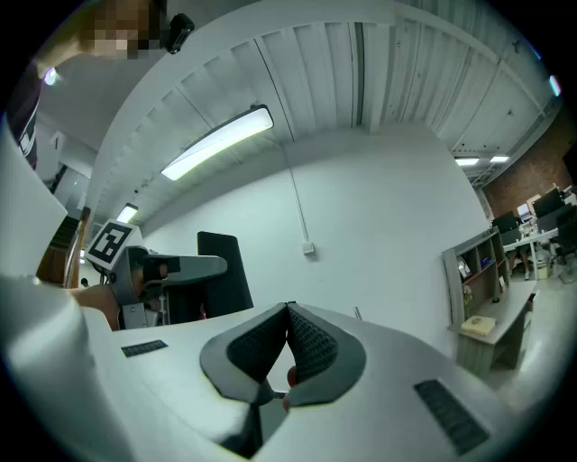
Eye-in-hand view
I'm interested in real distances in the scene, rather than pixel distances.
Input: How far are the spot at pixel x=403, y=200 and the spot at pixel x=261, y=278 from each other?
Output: 1430 mm
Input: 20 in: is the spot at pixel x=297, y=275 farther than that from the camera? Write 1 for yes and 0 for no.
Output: 1
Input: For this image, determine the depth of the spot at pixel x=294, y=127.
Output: 1336 mm
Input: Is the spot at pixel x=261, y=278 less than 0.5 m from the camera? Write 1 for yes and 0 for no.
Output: 0
